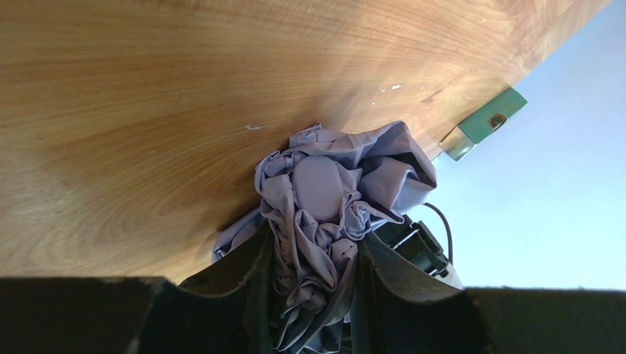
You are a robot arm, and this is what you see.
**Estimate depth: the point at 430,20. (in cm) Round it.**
Its depth is about 11 centimetres.

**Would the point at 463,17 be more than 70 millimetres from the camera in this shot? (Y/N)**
Y

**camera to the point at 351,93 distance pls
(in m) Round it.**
Somewhere near 0.11 metres.

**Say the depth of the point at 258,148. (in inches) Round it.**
4 inches from the camera.

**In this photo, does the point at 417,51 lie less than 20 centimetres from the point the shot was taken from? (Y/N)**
Y

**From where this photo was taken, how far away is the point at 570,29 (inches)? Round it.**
I'd say 17 inches.

